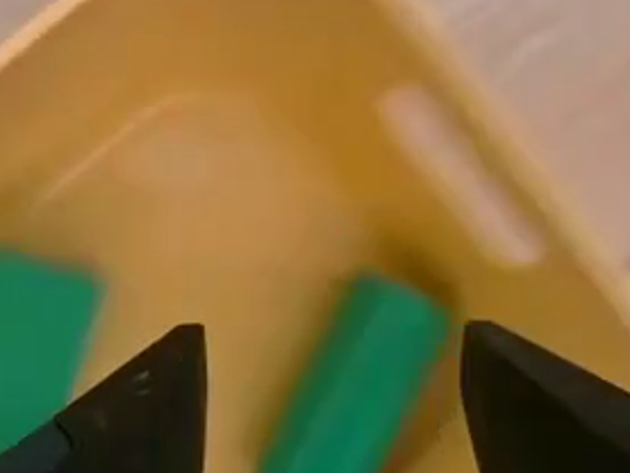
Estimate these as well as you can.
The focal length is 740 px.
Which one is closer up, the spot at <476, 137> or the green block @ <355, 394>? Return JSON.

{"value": "spot at <476, 137>"}

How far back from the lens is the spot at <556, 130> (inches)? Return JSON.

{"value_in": 9.1}

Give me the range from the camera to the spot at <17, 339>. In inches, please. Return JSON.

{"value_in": 6.5}

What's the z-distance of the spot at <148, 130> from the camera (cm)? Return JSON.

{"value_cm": 19.4}

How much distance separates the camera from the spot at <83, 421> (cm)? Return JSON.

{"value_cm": 7.1}

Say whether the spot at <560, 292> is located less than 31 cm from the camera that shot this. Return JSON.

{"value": true}

